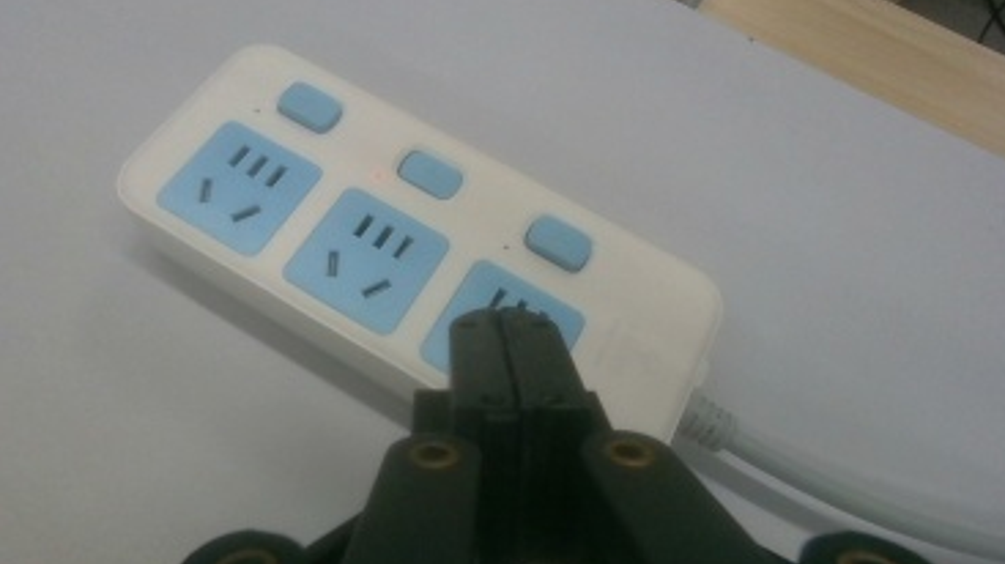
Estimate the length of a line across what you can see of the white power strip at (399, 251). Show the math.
Actual span ≈ 16.4 cm
Opposite edges: (165, 127), (682, 402)
Span in the image = √((682 - 165)² + (402 - 127)²) = 586 px
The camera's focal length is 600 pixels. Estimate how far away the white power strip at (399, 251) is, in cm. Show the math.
Depth = focal length × actual span / span in the image = 600 × 16.4 / 586 = 16.8 cm
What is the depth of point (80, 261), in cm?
18.4
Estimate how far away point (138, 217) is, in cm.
16.2
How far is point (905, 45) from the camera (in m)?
0.299
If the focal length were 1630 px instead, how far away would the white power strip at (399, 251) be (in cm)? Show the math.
Depth = focal length × actual span / span in the image = 1630 × 16.4 / 586 = 45.6 cm
